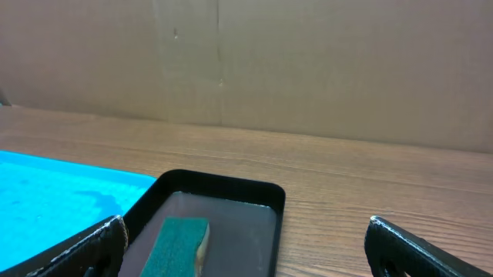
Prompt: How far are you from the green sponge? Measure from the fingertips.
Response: approx. 7.8 inches

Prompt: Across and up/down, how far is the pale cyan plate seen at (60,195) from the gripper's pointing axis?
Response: 11.3 inches to the left, 6.8 inches down

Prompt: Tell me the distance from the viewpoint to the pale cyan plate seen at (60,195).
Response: approx. 15.2 inches

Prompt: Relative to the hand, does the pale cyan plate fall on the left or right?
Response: left

